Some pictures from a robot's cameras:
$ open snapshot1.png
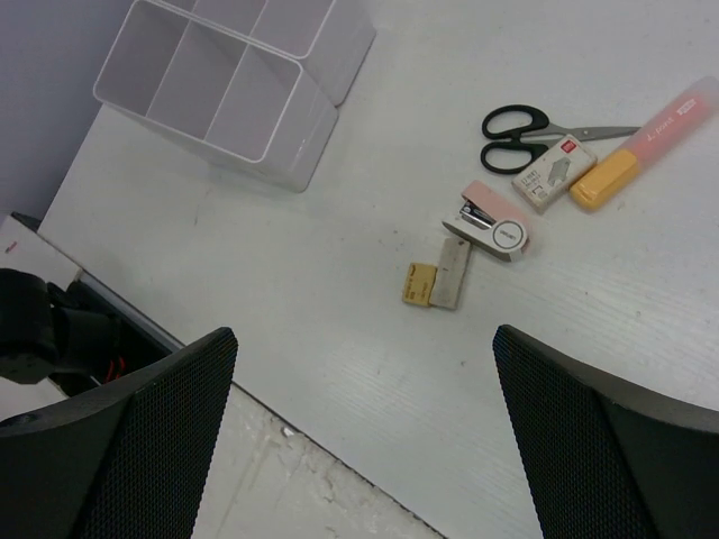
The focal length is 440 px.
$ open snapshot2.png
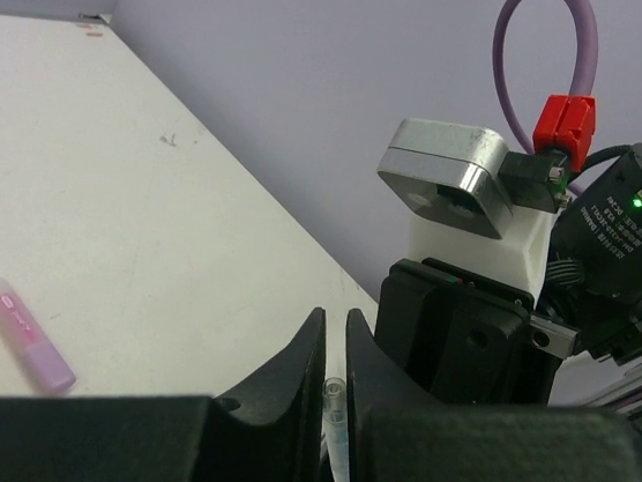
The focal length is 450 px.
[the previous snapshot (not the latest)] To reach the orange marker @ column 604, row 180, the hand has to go right.
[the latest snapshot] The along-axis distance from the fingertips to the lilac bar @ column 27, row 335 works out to 0.13 m.
